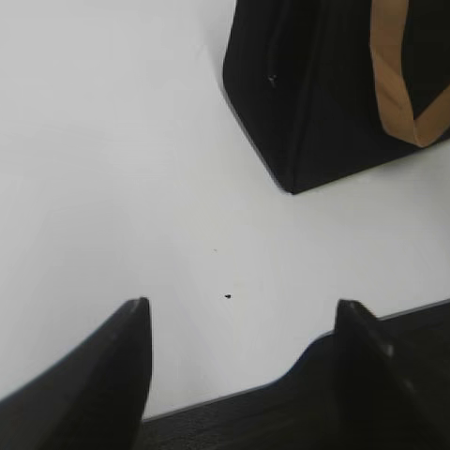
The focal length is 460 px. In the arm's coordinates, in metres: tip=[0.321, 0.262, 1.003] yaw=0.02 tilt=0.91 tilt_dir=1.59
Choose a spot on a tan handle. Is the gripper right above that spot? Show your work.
Tan handle: pixel (424, 130)
Where the gripper would land: (234, 437)
Gap right in the image: about 0.161 m
Gap up in the image: about 0.237 m
Image right, in the arm's axes = (cos(yaw), sin(yaw)) = (cos(0.02), sin(0.02)) = (1.000, 0.020)
Image up, in the arm's axes = (-sin(yaw), cos(yaw)) = (-0.020, 1.000)
Move = gap right * image right + gap up * image up = 0.161 * (1.000, 0.020) + 0.237 * (-0.020, 1.000) = (0.156, 0.240) m
Target = tip + move = (0.321, 0.262) + (0.156, 0.240) = (0.477, 0.502) m
Length of the move = sqrt(0.156^2 + 0.240^2) = 0.286 m
Lined up (within 0.02 m)? 0.286 >= 0.02, so no
